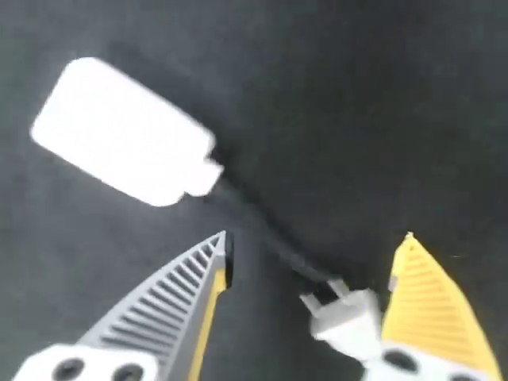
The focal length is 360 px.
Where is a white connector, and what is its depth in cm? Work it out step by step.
Position in the image: (346, 323)
Edge pixels: (311, 335), (379, 314)
Size in the image = √((379 − 311)² + (335 − 314)²) = 71 px
Real size ≈ 2.6 cm
Depth = focal length × real size / size in the image = 360 × 2.6 / 71 = 13.2 cm
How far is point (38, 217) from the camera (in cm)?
14.1
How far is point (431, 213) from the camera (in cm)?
14.4
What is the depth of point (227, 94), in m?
0.133
